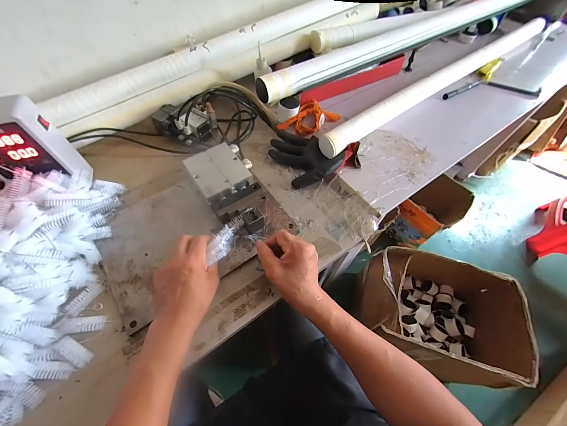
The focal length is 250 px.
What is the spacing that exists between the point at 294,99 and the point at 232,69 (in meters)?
0.183

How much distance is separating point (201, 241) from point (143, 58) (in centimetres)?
50.0

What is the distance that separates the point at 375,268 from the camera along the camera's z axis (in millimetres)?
908

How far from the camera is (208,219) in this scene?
47.2cm

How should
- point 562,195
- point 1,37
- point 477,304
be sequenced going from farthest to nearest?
point 562,195
point 477,304
point 1,37

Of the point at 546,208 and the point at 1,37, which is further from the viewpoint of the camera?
the point at 546,208

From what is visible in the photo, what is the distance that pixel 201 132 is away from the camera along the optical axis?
553mm

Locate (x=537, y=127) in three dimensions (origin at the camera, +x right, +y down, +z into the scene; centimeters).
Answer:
(121.9, -41.0, 119.3)

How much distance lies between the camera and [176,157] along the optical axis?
1.868ft

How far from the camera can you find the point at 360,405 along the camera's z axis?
422 millimetres

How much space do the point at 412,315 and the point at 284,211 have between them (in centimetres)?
74.1

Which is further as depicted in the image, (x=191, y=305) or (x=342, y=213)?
(x=342, y=213)

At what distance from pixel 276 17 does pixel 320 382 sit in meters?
0.840

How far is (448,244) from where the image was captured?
1.246 metres

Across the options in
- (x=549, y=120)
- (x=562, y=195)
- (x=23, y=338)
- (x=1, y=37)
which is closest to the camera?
(x=23, y=338)

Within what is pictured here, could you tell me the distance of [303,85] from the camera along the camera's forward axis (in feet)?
1.712

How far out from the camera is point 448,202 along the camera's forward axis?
3.784 feet

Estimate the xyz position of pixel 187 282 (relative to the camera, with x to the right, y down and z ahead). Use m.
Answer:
(-0.133, 0.096, 0.343)

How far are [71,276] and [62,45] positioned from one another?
18.21 inches

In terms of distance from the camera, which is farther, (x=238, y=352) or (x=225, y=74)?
(x=225, y=74)

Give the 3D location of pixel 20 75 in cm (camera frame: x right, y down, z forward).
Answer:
(-52.4, -27.5, 49.5)

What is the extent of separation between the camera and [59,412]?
324mm

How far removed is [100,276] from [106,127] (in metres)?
0.339
